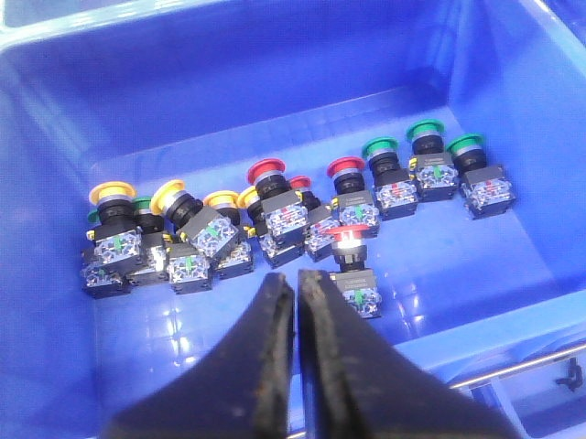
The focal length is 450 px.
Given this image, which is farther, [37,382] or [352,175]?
[352,175]

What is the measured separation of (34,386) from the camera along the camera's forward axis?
0.944 feet

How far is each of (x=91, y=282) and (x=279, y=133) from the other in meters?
0.241

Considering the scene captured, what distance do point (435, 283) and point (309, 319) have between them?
1.053 feet

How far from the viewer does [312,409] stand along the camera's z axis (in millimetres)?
96

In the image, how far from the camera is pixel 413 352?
22.2cm

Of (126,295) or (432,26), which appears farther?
(432,26)

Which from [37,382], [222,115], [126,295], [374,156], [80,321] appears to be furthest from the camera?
[222,115]

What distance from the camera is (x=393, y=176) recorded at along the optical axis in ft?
1.403

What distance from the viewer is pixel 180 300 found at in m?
0.408

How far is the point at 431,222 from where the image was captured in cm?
43.1

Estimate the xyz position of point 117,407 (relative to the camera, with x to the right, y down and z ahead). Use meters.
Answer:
(-0.144, 0.170, 0.369)

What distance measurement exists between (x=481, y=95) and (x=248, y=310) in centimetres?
39.8

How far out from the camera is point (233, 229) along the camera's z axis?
1.245ft

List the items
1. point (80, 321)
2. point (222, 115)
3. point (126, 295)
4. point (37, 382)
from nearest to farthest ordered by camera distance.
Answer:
point (37, 382) < point (80, 321) < point (126, 295) < point (222, 115)

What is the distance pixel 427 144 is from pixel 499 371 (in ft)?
0.690

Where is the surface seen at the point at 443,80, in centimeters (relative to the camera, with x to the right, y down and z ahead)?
(16.4, -13.0, 49.4)

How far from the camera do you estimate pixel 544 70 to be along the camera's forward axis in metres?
0.341

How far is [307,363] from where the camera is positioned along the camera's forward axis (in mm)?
108

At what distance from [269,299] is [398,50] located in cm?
42.0

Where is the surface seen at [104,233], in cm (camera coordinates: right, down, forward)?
(-15.8, 2.9, 37.8)

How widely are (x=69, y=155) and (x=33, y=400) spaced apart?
0.780 ft

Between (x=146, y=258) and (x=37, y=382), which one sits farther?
(x=146, y=258)
